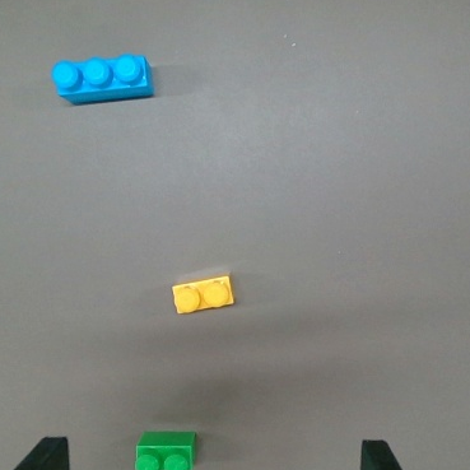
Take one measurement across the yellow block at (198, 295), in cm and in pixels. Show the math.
Real span ≈ 6.3 cm
Endpoints: (175, 300), (232, 289)
Span in the image = √((232 − 175)² + (300 − 289)²) = 58 px
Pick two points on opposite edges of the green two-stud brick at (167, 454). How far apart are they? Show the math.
Real span ≈ 6.4 cm
Endpoints: (136, 454), (194, 454)
Span in the image = 194 − 136 = 58 px
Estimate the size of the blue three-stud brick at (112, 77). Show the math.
Real span ≈ 9.6 cm
Endpoints: (55, 83), (150, 74)
Span in the image = √((150 − 55)² + (83 − 74)²) = 95 px
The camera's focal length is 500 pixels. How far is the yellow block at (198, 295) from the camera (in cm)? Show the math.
Distance = focal length × real span / span in the image = 500 × 6.3 / 58 = 54.3 cm
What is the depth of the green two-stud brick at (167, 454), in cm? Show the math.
Distance = focal length × real span / span in the image = 500 × 6.4 / 58 = 55.2 cm
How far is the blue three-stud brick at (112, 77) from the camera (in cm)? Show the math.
Distance = focal length × real span / span in the image = 500 × 9.6 / 95 = 50.5 cm
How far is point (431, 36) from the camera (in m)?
0.541
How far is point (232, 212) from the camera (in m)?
0.564
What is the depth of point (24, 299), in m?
0.575
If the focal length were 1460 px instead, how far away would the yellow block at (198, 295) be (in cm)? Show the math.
Distance = focal length × real span / span in the image = 1460 × 6.3 / 58 = 158.6 cm
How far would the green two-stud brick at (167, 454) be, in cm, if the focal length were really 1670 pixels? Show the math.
Distance = focal length × real span / span in the image = 1670 × 6.4 / 58 = 184.3 cm
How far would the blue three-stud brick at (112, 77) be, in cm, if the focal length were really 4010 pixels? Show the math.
Distance = focal length × real span / span in the image = 4010 × 9.6 / 95 = 405.2 cm
